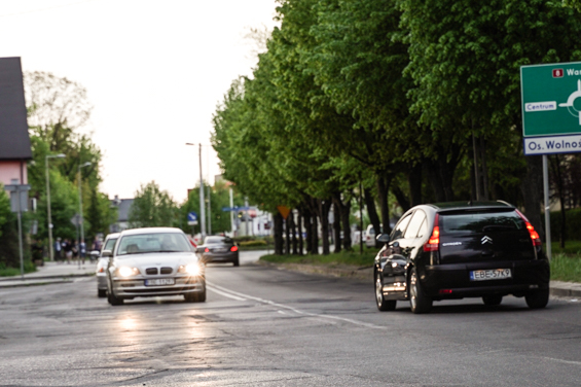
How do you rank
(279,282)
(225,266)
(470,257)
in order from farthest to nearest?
1. (225,266)
2. (279,282)
3. (470,257)

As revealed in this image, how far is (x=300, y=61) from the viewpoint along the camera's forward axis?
3264cm

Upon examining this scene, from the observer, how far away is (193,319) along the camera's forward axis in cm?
1736

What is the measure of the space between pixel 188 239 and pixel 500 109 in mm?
7385

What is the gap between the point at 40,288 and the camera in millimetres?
35694

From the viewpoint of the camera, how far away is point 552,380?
27.3ft

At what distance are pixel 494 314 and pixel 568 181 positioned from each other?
39.2 metres

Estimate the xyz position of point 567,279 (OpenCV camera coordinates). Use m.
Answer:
(5.00, 1.55, 20.67)

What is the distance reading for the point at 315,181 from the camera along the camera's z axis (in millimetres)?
46452

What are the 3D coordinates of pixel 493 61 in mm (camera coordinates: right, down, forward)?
(4280, -2792, 24163)

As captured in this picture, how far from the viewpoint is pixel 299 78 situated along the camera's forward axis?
112 feet

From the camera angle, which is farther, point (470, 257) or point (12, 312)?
point (12, 312)

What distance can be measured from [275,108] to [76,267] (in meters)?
28.2

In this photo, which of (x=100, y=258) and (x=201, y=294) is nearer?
(x=201, y=294)

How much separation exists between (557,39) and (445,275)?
1087 cm

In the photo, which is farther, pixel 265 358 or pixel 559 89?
pixel 559 89

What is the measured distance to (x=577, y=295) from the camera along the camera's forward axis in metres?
18.1

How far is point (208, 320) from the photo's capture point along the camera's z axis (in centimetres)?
1697

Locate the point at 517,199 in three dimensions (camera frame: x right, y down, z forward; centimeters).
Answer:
(1156, 29, 5818)

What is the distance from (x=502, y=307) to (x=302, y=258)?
35.7 metres

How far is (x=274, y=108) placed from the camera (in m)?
41.1

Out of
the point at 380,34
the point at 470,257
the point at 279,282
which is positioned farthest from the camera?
the point at 279,282

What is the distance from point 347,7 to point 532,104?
621 cm
